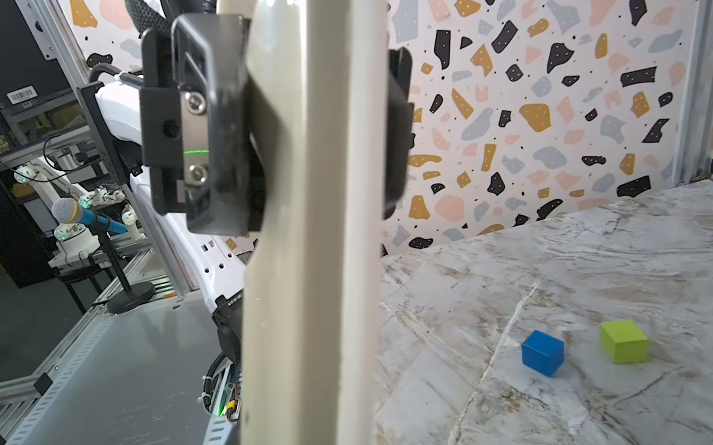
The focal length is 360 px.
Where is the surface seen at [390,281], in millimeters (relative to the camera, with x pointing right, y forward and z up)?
(54, 652, -99)

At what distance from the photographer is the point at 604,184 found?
0.787 metres

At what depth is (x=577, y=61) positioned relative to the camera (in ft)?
2.277

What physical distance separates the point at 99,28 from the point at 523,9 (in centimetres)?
72.9

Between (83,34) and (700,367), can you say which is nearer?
(700,367)

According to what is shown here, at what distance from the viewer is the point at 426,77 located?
681mm

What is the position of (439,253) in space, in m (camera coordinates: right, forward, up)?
(0.144, 0.695, -0.055)

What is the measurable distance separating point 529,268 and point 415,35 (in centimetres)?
40.6

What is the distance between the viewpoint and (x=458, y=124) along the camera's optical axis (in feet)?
2.357

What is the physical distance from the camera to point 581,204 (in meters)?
0.799

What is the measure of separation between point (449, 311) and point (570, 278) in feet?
0.569

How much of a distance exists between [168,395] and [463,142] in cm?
66.3

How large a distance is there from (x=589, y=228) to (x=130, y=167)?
70.9 cm

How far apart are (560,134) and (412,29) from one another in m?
0.331

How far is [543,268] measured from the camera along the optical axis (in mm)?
607

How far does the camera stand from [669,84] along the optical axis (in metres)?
0.720

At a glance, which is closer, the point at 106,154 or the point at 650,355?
the point at 106,154

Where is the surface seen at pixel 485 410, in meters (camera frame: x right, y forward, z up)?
(0.136, 0.416, -0.194)

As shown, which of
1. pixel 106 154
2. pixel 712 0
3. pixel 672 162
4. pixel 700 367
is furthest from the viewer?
pixel 672 162

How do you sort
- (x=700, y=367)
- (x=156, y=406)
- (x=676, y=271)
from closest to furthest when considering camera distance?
(x=700, y=367), (x=156, y=406), (x=676, y=271)

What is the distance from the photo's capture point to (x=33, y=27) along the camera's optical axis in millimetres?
623

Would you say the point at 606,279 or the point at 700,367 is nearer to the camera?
the point at 700,367

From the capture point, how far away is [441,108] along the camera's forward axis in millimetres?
705
